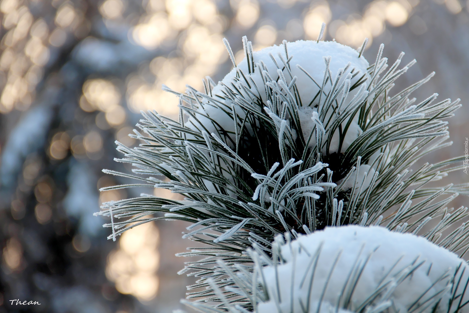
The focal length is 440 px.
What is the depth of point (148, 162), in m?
0.26
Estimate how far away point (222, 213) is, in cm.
26.0
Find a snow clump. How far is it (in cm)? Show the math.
Position in the image: (304, 85)
Edges: (188, 119), (367, 73)
Span in pixels = √((367 - 188)² + (119 - 73)²) = 185 px
Real span ≈ 11.0 cm
Distance = focal length · real span / span in pixels = 440 · 11.0 / 185 = 26.2 cm
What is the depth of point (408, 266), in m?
0.22
